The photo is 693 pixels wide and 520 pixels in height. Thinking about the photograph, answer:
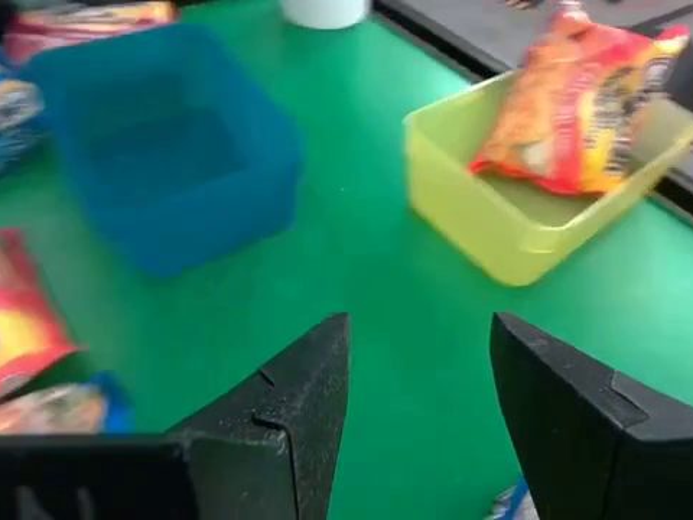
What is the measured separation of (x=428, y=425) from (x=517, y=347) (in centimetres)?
17.1

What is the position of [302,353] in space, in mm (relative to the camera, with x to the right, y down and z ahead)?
(-7, 16, 83)

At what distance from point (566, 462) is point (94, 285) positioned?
0.296m

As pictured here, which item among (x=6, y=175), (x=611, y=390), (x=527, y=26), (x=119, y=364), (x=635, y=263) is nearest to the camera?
(x=611, y=390)

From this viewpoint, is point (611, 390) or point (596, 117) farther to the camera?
point (596, 117)

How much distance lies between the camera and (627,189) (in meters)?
0.285

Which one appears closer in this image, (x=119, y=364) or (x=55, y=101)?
(x=119, y=364)

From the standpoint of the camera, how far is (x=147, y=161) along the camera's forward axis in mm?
374

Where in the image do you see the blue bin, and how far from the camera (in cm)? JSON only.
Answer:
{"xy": [165, 137], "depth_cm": 39.2}

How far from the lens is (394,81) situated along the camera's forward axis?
457 millimetres

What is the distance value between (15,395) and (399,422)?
0.648ft

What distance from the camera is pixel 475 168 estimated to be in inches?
14.31

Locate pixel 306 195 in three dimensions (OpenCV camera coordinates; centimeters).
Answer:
(-2.9, -4.7, 35.4)

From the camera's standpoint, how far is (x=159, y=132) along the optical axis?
0.397 metres

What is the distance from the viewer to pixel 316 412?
0.239 feet

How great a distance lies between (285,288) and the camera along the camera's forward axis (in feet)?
0.985

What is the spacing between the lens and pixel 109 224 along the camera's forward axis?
248 millimetres

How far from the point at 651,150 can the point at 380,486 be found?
30.8 centimetres
